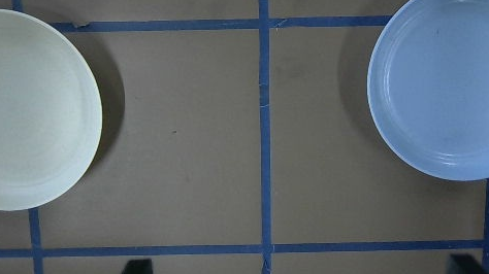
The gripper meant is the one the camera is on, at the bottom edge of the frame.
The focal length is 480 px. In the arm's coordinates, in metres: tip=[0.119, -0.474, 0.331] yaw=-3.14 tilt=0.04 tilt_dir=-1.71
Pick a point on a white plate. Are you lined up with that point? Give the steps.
White plate: at (17, 117)
Going straight down, the gripper lands at: (272, 126)
Gap right in the image ≈ -0.262 m
Gap up in the image ≈ 0.015 m
Image right, in the arm's axes = (cos(yaw), sin(yaw)) = (cos(-3.14), sin(-3.14)) = (-1.000, -0.002)
Image up, in the arm's axes = (-sin(yaw), cos(yaw)) = (0.002, -1.000)
Move = gap right * image right + gap up * image up = -0.262 * (-1.000, -0.002) + 0.015 * (0.002, -1.000) = (0.262, -0.014) m
New position = tip + move = (0.119, -0.474) + (0.262, -0.014) = (0.381, -0.488) m
Length of the move = sqrt(0.262^2 + (-0.014)^2) = 0.262 m
Lined up (within 0.02 m)? 0.262 >= 0.02, so no
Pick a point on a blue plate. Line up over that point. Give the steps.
Blue plate: at (468, 79)
Going straight down, the gripper lands at: (272, 126)
Gap right in the image ≈ 0.201 m
Gap up in the image ≈ 0.045 m
Image right, in the arm's axes = (cos(yaw), sin(yaw)) = (cos(-3.14), sin(-3.14)) = (-1.000, -0.002)
Image up, in the arm's axes = (-sin(yaw), cos(yaw)) = (0.002, -1.000)
Move = gap right * image right + gap up * image up = 0.201 * (-1.000, -0.002) + 0.045 * (0.002, -1.000) = (-0.201, -0.045) m
New position = tip + move = (0.119, -0.474) + (-0.201, -0.045) = (-0.082, -0.519) m
Length of the move = sqrt((-0.201)^2 + (-0.045)^2) = 0.206 m
Already lined up (within 0.02 m)? 0.206 >= 0.02, so no
